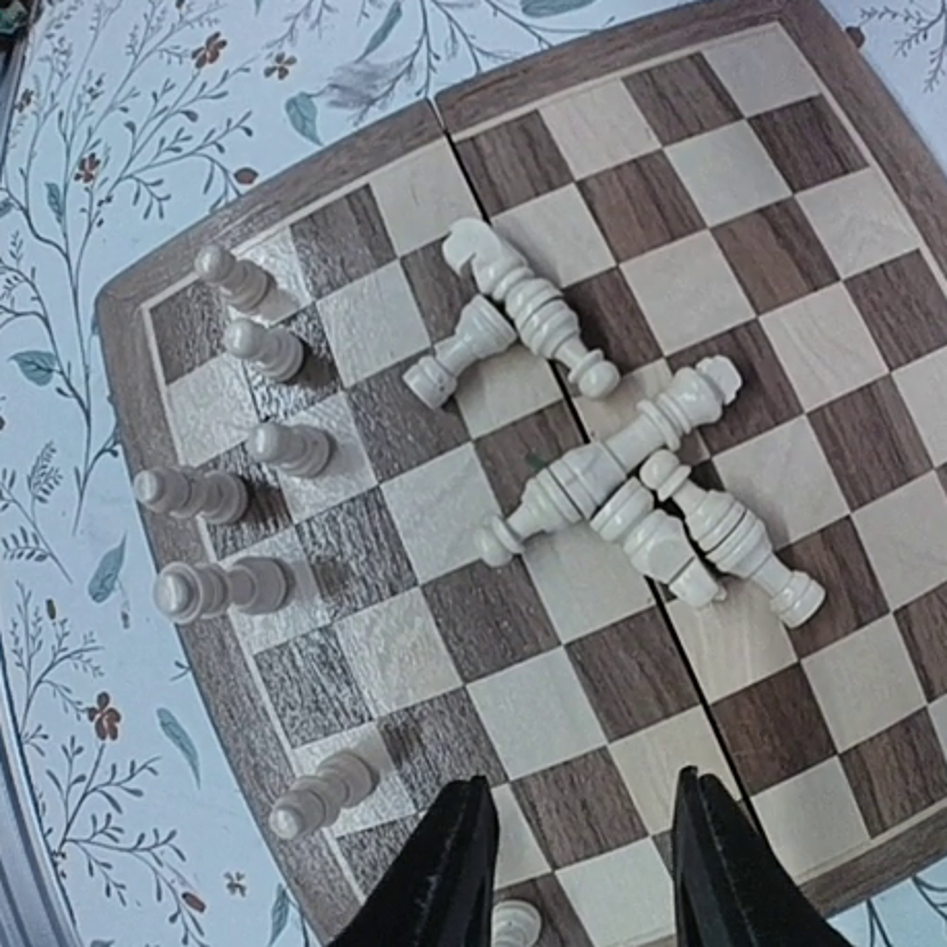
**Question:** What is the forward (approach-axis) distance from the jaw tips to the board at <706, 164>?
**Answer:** Around 15.6 centimeters forward.

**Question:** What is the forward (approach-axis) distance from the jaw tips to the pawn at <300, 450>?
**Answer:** Around 10.6 centimeters forward.

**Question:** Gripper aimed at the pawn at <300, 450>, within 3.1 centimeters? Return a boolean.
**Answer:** false

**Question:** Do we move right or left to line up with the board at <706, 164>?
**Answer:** Right, no doubt.

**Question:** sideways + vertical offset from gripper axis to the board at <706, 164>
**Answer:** It's 4.1 centimeters right and 8.0 centimeters up.

